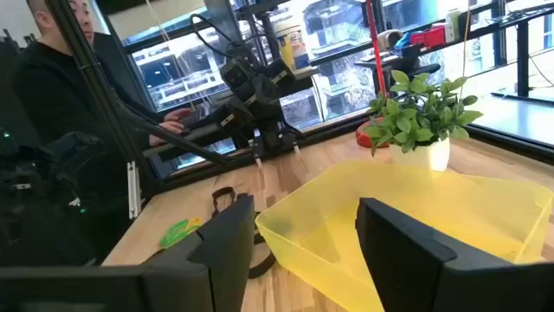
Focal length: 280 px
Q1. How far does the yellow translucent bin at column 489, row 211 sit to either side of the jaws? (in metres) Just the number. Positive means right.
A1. 0.225

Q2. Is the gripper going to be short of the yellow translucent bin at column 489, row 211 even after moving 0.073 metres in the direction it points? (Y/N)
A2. Y

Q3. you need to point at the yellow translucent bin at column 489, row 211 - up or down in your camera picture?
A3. down

